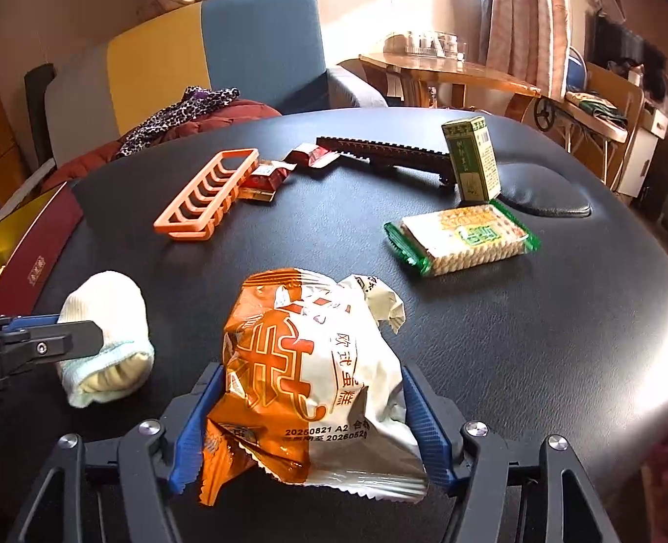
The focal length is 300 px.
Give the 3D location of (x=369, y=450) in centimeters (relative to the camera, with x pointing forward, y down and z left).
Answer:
(8.5, 5.8, -1.3)

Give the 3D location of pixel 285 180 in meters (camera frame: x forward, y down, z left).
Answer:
(0.293, -0.092, 0.048)

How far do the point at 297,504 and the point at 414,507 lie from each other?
0.052 meters

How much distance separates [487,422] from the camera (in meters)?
0.123

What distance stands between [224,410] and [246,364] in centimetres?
1.7

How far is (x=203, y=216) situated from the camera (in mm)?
214

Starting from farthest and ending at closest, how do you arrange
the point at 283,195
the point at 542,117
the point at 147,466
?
1. the point at 542,117
2. the point at 283,195
3. the point at 147,466

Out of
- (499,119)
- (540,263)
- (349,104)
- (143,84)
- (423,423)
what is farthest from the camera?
(143,84)

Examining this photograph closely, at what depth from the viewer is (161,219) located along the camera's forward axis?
8.64 inches

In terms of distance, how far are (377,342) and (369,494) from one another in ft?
0.174

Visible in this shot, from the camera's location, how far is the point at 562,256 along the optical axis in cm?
20.4

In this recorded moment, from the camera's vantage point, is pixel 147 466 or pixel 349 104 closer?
pixel 147 466

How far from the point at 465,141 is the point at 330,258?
0.151 meters

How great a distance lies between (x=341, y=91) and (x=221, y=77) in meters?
0.440

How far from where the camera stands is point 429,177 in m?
0.289

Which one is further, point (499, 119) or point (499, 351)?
point (499, 119)

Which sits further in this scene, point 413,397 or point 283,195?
point 283,195

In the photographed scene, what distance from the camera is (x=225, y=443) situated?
0.085 metres

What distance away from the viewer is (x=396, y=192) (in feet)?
0.879

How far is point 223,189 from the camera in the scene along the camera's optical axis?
0.241m

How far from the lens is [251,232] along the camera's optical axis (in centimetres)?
23.6

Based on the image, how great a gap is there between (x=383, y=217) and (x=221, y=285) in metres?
0.136

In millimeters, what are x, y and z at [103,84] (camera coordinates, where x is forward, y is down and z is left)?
(688, -699, 806)
